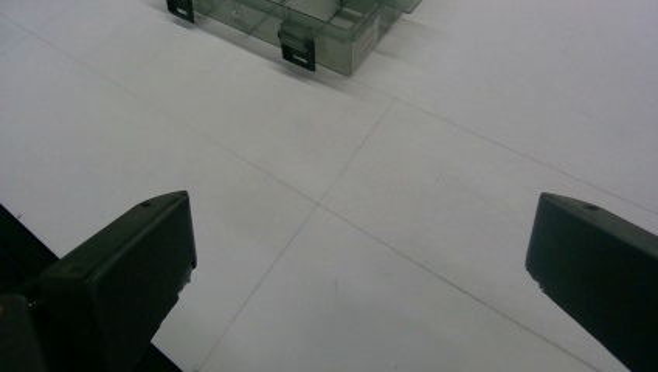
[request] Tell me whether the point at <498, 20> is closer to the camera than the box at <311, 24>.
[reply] No
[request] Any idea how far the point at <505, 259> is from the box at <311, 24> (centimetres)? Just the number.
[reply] 17.8
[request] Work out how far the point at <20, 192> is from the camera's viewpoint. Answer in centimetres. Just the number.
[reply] 21.8
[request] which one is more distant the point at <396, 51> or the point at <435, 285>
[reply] point at <396, 51>
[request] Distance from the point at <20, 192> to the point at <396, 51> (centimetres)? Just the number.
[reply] 27.3
